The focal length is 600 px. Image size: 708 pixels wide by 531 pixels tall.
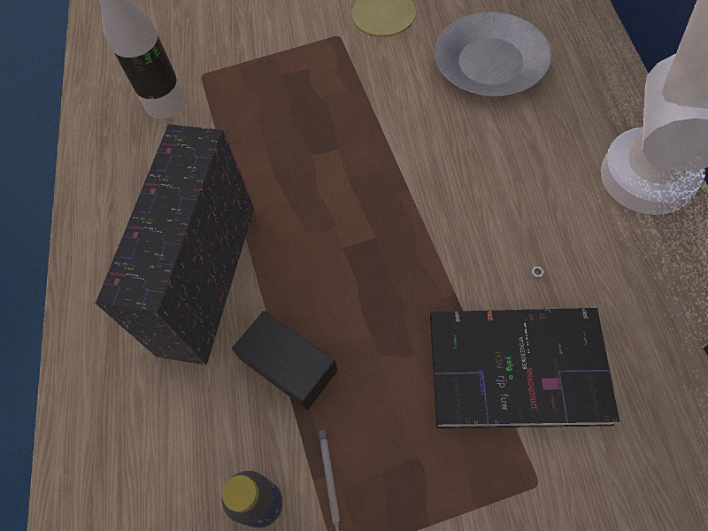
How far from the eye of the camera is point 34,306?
59.51 inches

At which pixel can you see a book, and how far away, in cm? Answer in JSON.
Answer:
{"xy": [521, 369], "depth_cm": 64.0}

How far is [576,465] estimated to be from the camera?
2.003 ft

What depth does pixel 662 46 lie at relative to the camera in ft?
2.917

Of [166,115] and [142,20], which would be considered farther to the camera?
[166,115]

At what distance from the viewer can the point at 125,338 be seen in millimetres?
707

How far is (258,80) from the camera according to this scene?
0.878 meters

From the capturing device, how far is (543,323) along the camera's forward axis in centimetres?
66.1

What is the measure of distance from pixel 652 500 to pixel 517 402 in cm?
15.6

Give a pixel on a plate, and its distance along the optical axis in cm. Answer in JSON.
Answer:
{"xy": [493, 54], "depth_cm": 86.6}

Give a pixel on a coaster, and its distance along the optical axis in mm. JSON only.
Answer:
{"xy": [383, 17], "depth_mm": 915}

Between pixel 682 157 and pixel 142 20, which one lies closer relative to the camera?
pixel 682 157

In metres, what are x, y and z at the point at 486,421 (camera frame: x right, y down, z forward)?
(0.136, 0.160, 0.617)

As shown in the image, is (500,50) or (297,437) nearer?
(297,437)

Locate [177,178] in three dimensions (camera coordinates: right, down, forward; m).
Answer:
(-0.180, -0.089, 0.612)

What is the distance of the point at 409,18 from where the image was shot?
0.910 meters

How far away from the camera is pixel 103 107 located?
2.869ft

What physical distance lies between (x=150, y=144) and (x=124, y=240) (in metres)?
0.299

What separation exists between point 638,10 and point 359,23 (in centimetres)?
43.5

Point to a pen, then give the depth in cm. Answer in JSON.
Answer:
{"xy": [329, 479], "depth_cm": 61.3}

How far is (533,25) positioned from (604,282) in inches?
15.86
